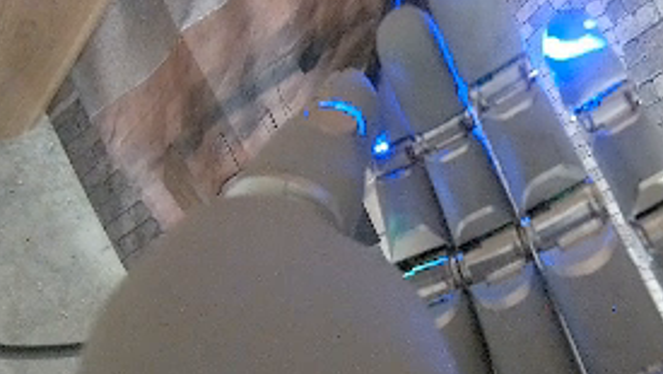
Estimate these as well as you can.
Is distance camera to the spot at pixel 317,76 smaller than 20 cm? No.
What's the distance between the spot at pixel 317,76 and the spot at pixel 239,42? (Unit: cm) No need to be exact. 9
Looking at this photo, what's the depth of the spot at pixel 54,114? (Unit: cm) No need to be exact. 84
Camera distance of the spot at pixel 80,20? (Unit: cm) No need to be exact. 70
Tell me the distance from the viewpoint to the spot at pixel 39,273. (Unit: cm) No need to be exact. 83
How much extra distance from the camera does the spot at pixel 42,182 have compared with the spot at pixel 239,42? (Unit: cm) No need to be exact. 28
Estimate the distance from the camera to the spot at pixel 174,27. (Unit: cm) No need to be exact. 64
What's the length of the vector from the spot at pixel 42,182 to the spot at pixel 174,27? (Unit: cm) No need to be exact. 38
